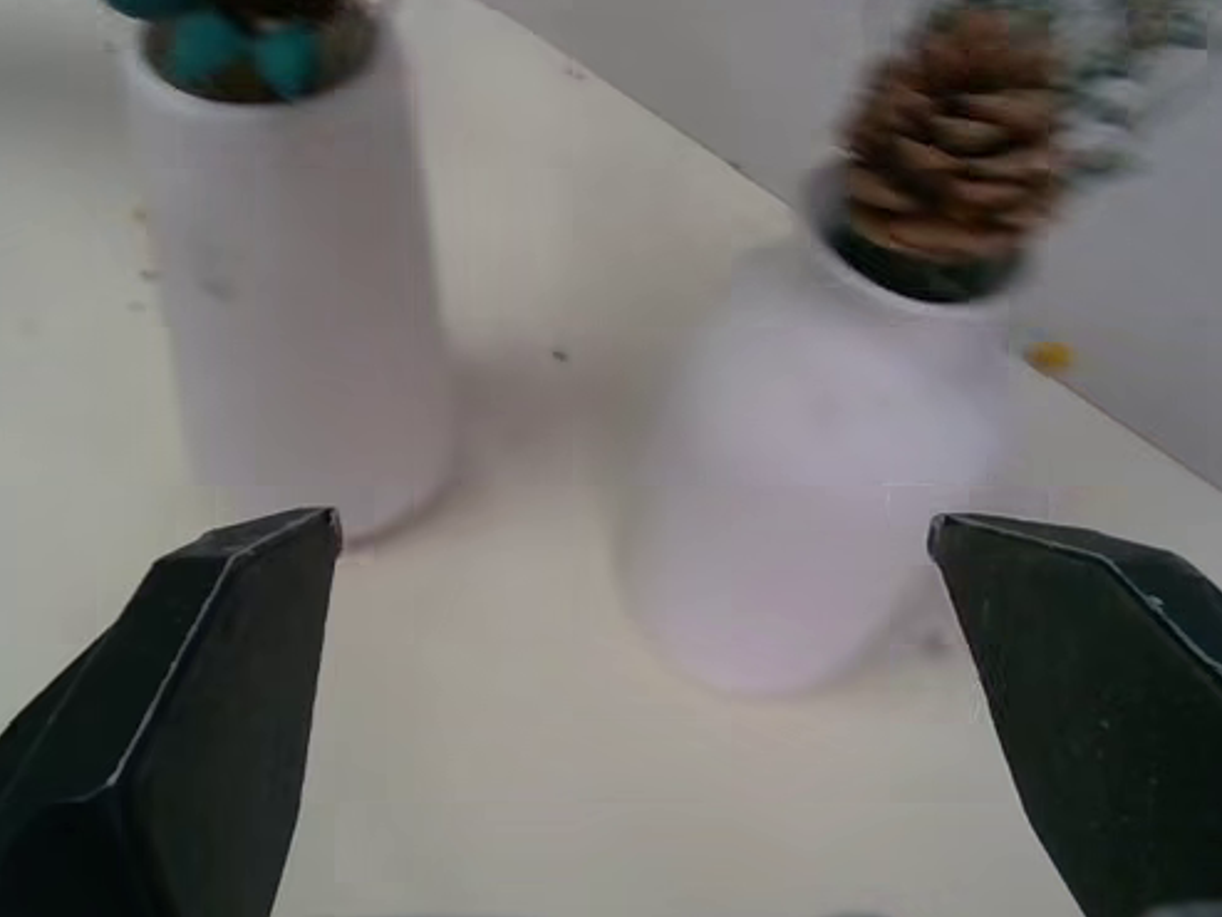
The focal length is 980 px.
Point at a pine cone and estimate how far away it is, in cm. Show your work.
Pixel: (955, 130)
Edges: (953, 16), (953, 261)
Apparent span = 261 - 16 = 245 px
Actual span ≈ 4.2 cm
Depth = focal length · actual span / apparent span = 980 · 4.2 / 245 = 16.8 cm
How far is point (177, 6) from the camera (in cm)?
18.3
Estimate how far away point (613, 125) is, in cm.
46.1
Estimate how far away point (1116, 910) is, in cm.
7.4
